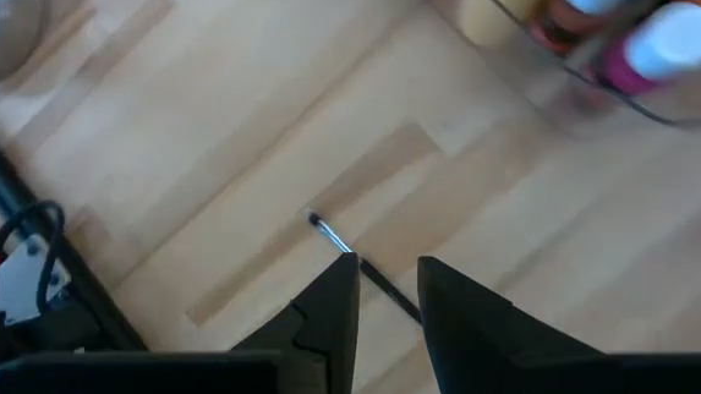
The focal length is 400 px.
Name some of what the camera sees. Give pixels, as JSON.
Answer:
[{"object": "lone brush", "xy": [365, 264]}]

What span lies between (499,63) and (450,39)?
0.039 metres

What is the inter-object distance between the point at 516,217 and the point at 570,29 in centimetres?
12.7

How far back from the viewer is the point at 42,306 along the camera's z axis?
299mm

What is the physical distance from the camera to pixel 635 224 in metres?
0.274

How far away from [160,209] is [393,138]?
0.197 meters

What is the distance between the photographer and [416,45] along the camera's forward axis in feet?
0.968

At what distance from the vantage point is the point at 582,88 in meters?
0.278

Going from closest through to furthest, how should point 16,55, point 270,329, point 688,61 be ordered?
point 270,329 < point 688,61 < point 16,55

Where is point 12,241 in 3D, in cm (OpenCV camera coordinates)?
(-27.7, 3.7, 32.1)

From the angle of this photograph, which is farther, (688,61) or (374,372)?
(374,372)

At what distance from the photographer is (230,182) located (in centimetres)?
31.5

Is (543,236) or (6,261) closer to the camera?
(543,236)

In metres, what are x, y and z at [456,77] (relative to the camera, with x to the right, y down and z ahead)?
(0.078, -0.088, 0.291)

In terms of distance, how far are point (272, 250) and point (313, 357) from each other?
26.1 centimetres

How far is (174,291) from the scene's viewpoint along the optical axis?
0.322m

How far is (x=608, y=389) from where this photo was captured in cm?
3.8

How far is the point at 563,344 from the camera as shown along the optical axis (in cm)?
6.0
